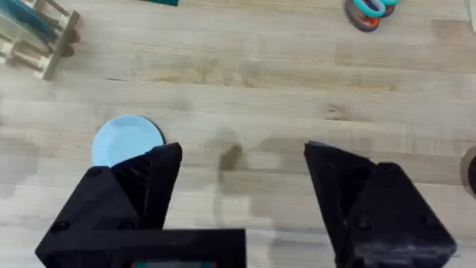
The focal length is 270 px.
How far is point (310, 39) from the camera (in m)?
0.455
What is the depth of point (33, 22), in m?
0.383
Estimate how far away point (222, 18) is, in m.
0.460
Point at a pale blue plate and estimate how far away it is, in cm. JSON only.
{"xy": [129, 135], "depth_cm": 43.5}
